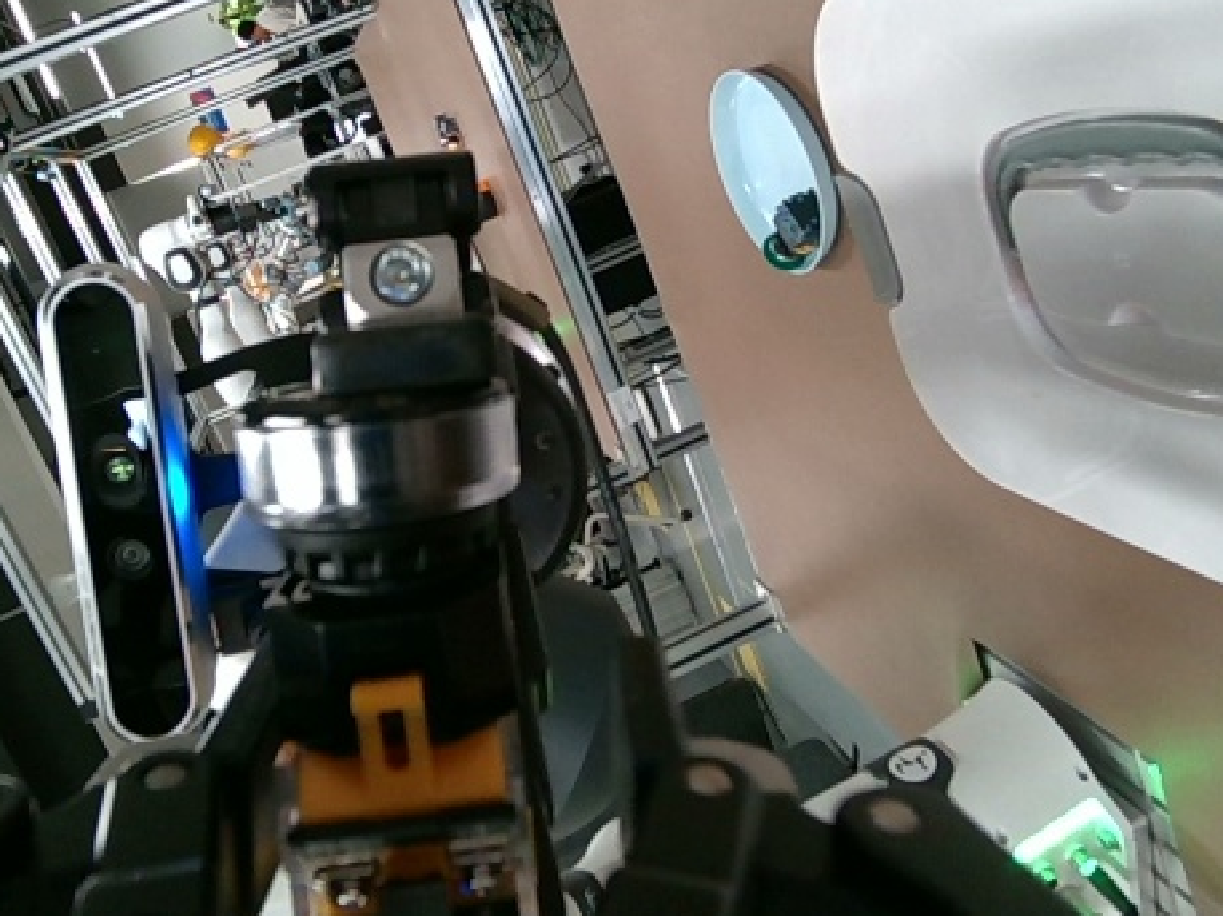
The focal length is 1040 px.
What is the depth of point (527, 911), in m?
0.13
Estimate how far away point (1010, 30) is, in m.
0.33
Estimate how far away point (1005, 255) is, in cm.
38.3
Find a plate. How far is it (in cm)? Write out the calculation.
Pixel: (773, 153)
Edge pixels: (742, 69), (809, 272)
Size in pixels = sqrt((809 - 742)^2 + (272 - 69)^2) = 214 px
Real size ≈ 18.6 cm
Distance from the camera = focal length * real size / size in pixels = 1040 * 18.6 / 214 = 90.4 cm
